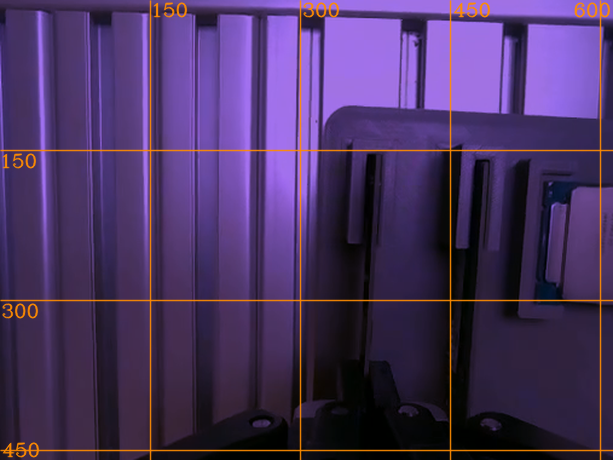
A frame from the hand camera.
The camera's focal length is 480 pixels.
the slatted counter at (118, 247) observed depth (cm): 18.8
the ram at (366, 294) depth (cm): 17.1
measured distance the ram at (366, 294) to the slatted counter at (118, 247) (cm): 9.8
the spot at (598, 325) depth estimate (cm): 17.9
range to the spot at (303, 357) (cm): 18.9
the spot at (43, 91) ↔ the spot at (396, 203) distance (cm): 14.2
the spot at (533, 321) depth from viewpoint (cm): 17.9
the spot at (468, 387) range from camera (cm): 16.0
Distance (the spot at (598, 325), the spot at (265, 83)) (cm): 15.9
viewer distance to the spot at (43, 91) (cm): 18.6
